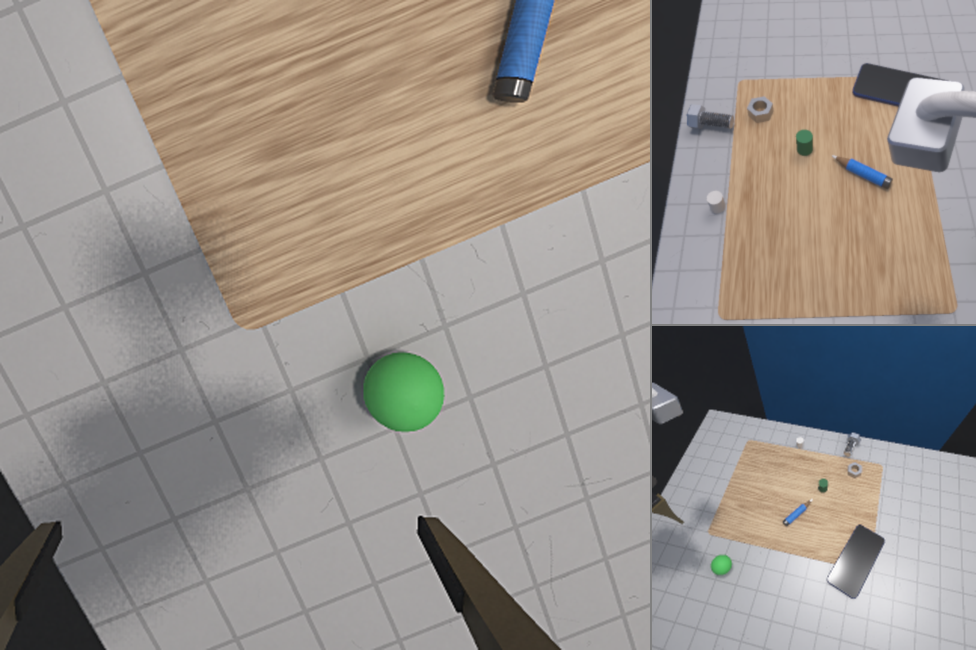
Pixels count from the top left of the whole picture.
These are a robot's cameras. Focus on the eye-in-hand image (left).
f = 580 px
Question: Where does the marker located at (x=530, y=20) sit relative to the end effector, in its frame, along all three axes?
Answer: right: 13.0 cm / up: 15.5 cm / forward: 14.4 cm

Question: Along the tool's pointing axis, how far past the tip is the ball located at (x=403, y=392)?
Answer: 12.5 cm

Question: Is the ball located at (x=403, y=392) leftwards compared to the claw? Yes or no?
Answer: no

